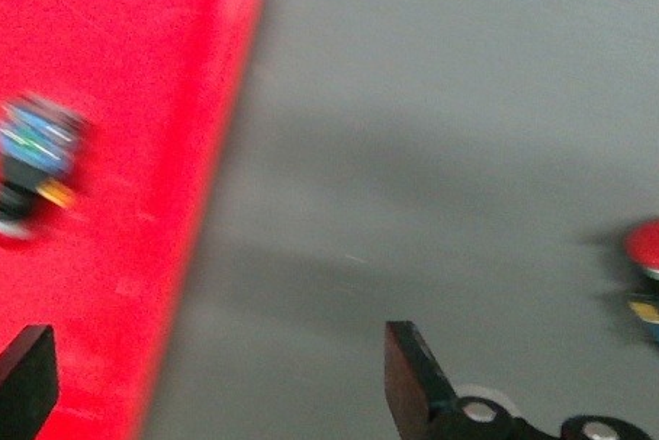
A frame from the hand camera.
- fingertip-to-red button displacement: 10.5 cm to the left / 4.3 cm up / 12.3 cm forward
